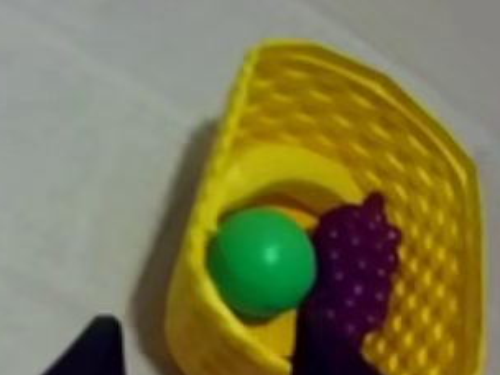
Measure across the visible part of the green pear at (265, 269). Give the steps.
Actual span ≈ 6.2 cm
Endpoints: (237, 213), (287, 311)
Span in the image = √((287 − 237)² + (311 − 213)²) = 110 px
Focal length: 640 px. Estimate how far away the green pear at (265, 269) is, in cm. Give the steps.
Depth = focal length × actual span / span in the image = 640 × 6.2 / 110 = 36.1 cm
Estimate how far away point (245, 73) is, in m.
0.336
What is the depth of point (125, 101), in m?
0.434
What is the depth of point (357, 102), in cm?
41.0
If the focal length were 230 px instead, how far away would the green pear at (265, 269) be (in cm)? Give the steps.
Depth = focal length × actual span / span in the image = 230 × 6.2 / 110 = 13.0 cm
